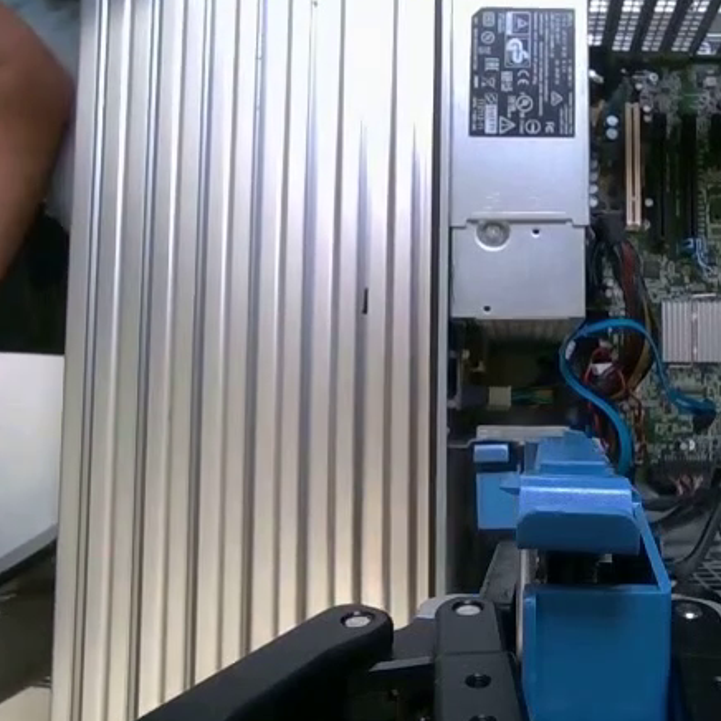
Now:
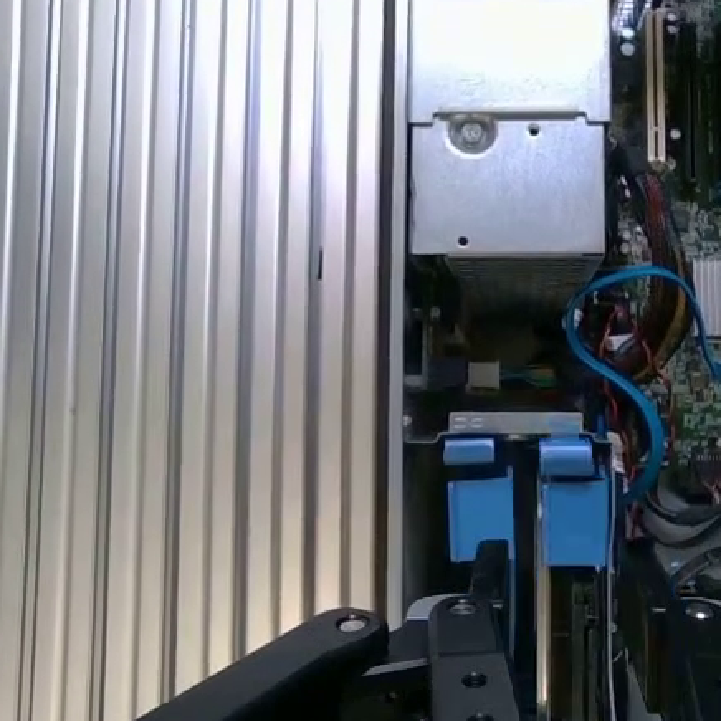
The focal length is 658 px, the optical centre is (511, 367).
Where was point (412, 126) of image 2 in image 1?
[452, 228]
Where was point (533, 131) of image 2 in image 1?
[535, 231]
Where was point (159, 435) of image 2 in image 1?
[239, 438]
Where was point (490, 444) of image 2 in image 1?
[505, 448]
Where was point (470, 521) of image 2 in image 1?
[492, 502]
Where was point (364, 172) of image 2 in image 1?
[401, 228]
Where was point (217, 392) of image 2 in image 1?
[284, 404]
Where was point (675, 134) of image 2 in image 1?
[648, 203]
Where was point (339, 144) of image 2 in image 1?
[381, 206]
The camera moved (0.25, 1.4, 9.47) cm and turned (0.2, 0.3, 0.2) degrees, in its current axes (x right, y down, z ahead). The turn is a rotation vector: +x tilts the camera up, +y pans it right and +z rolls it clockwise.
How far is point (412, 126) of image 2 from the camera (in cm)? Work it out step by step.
In image 1: (452, 228)
Lens distortion: small
Corrected for the turn = (452, 228) rotated by (-0.2, -0.3, -0.2) degrees = (448, 231)
Disparity in y = 231 - 126 = 105 px
Pixels from centre = 231 - 367 = -136 px
Depth = (focal length × move down - pixels from centre × move ahead) / disparity = (658 × 1.4 - (-136) × 9.47) / 105 = (921.2 - (-1287.92)) / 105 = 2209.12 / 105 = 21.0 cm
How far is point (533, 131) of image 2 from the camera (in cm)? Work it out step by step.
In image 1: (535, 231)
Lens distortion: small
Corrected for the turn = (535, 231) rotated by (-0.2, -0.3, -0.2) degrees = (531, 233)
Disparity in y = 233 - 131 = 102 px
Pixels from centre = 233 - 367 = -134 px
Depth = (focal length × move down - pixels from centre × move ahead) / disparity = (658 × 1.4 - (-134) × 9.47) / 102 = (921.2 - (-1268.98)) / 102 = 2190.18 / 102 = 21.5 cm
